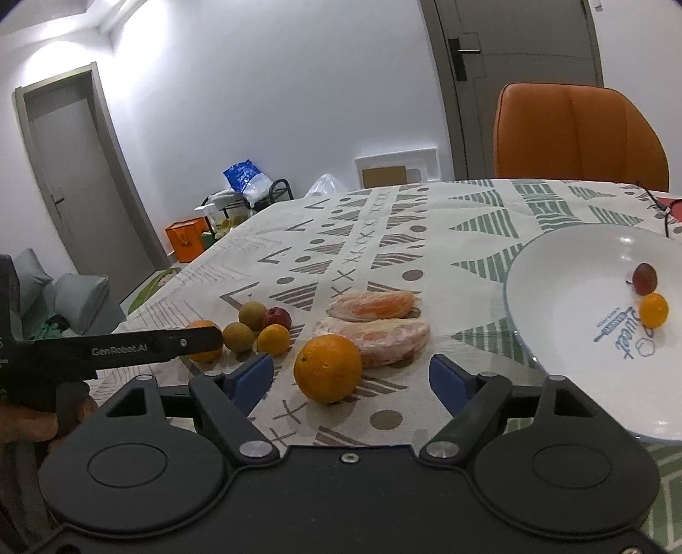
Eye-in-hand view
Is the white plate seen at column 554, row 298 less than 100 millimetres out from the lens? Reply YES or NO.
NO
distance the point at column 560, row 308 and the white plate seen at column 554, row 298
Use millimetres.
roughly 9 millimetres
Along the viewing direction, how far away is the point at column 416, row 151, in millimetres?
roughly 1531 millimetres
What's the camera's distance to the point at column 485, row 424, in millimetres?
roughly 64 millimetres
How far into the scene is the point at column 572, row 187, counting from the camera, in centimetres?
roughly 36.0 centimetres
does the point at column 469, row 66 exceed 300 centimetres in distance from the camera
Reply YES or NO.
NO
